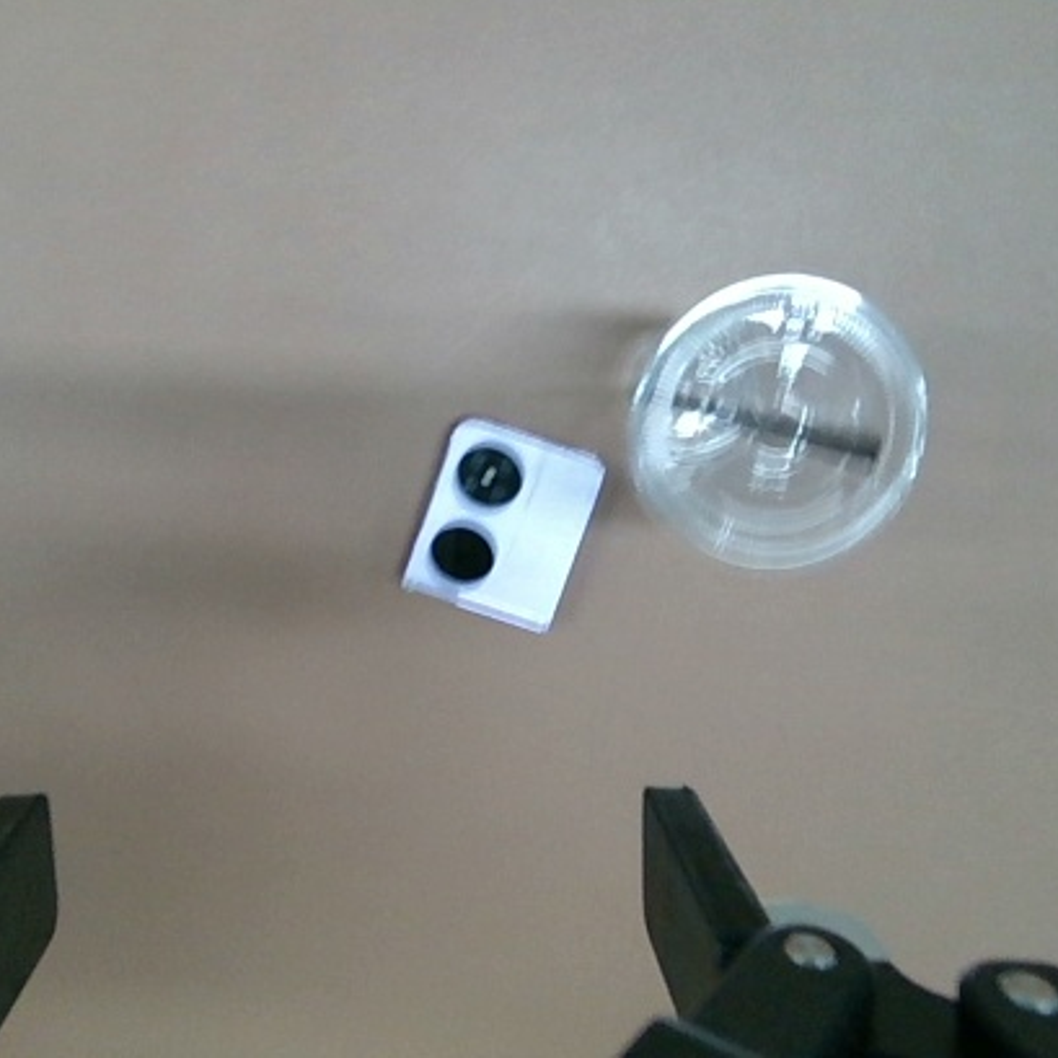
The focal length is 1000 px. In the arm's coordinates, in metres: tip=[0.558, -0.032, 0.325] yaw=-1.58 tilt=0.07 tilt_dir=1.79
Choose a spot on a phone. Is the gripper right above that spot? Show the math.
Phone: pixel (505, 526)
Going straight down, the gripper lands at: (433, 477)
Gap right in the picture: about 0.035 m
Gap up in the picture: about -0.023 m
Picture right, in the arm's axes = (cos(yaw), sin(yaw)) = (cos(-1.58), sin(-1.58)) = (-0.009, -1.000)
Picture up, in the arm's axes = (-sin(yaw), cos(yaw)) = (1.000, -0.009)
Move = gap right * picture right + gap up * picture up = 0.035 * (-0.009, -1.000) + (-0.023) * (1.000, -0.009) = (-0.023, -0.035) m
New position = tip + move = (0.558, -0.032) + (-0.023, -0.035) = (0.535, -0.067) m
Distance to move = sqrt((-0.023)^2 + (-0.035)^2) = 0.042 m
Lined up (within 0.02 m)? 0.042 >= 0.02, so no
